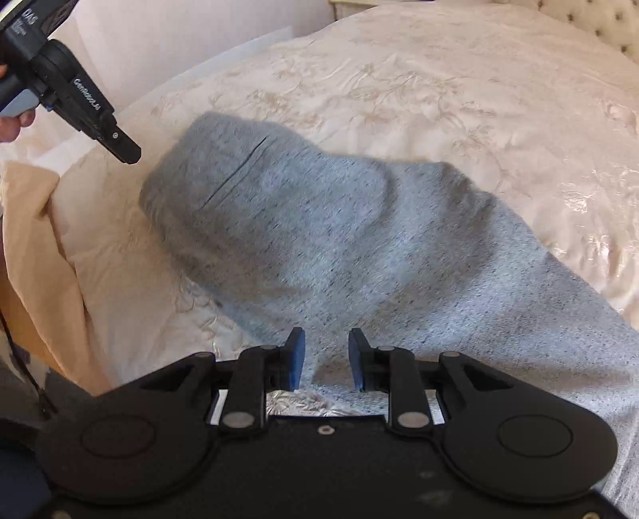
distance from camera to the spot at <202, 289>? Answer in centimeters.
~25.2 centimeters
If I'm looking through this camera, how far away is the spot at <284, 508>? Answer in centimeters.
~3.5 centimeters
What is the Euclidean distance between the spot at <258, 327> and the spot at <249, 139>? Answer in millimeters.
~217 millimeters
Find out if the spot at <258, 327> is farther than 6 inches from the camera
yes
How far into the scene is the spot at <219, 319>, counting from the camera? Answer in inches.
~9.3 inches
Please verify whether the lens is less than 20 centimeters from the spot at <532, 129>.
no
